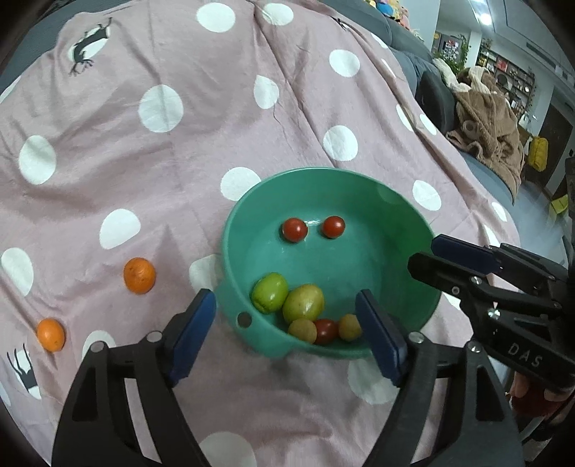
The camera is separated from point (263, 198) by 0.224 m.
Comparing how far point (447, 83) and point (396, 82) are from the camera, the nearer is point (396, 82).
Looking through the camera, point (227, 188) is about 0.329 m away.
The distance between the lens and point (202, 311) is 0.094 m.
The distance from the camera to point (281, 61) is 0.320 m.
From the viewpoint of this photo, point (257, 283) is 0.203 m away.
